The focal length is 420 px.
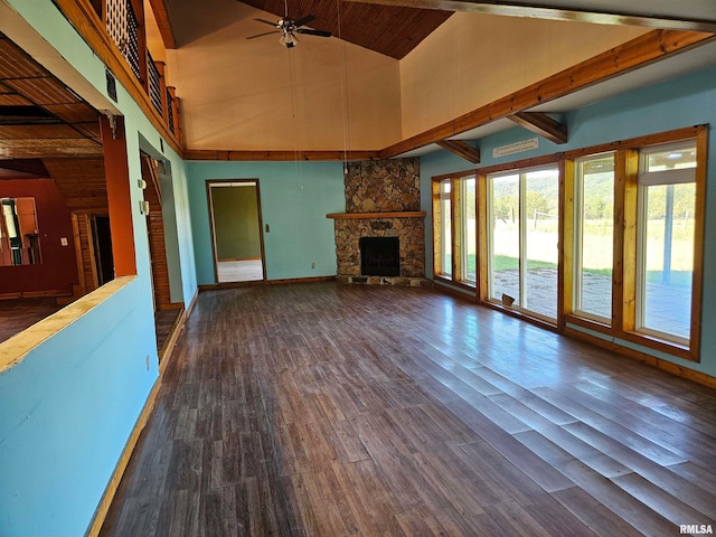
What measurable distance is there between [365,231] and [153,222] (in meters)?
4.27

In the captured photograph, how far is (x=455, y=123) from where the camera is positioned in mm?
5441

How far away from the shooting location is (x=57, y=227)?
7793 mm

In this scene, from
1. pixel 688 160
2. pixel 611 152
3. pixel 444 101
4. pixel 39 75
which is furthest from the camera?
pixel 444 101

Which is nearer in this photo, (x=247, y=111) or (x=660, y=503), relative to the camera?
(x=660, y=503)

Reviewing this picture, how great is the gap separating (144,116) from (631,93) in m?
4.65

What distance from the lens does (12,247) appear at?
7.65 m

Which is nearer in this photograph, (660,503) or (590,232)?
(660,503)

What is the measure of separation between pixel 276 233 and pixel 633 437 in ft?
24.3

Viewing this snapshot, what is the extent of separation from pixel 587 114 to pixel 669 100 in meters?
0.91

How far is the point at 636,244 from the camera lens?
4.17 m

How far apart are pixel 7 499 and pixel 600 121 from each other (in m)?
5.15

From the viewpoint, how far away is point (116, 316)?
8.87ft

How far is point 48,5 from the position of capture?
1.91m

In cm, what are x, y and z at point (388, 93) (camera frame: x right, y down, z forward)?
(64, -362, 870)

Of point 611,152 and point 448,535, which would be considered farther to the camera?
point 611,152

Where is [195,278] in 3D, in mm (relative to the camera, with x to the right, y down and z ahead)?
(-3157, 184, 8164)

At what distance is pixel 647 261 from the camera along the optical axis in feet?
13.5

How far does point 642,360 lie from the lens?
3.99m

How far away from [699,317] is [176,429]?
4.24 m

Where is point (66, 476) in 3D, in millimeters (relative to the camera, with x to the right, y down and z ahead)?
(-1236, 880, 1785)

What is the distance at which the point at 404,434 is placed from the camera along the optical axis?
2867mm

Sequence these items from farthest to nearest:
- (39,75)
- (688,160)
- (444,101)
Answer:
(444,101) → (688,160) → (39,75)
